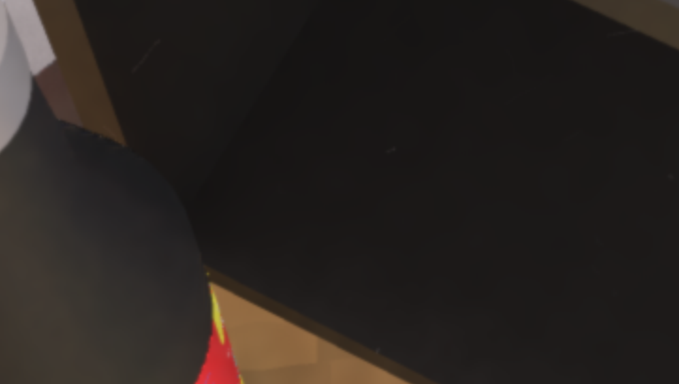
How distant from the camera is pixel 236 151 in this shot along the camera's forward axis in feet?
1.752

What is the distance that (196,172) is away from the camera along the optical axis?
1.715 feet

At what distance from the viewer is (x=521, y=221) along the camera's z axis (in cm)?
52.2

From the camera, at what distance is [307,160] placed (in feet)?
1.745

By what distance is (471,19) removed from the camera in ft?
1.787

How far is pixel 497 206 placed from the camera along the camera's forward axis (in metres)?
0.524
